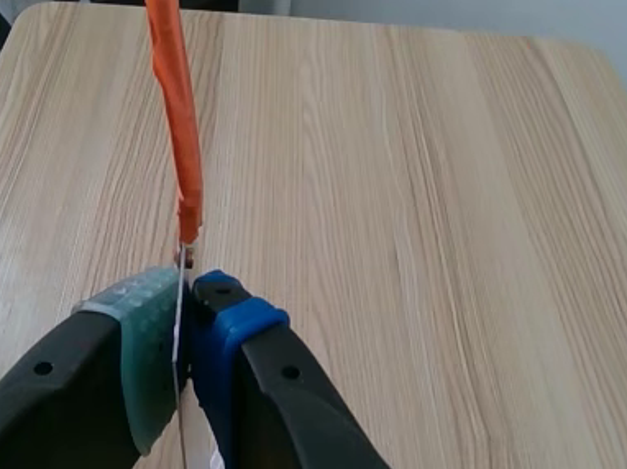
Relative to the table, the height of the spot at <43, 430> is 27.9cm.
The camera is 35.4cm above the table.
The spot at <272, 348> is 27.2cm above the table.
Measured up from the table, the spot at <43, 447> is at 27.7cm.
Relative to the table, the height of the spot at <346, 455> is 28.6cm.
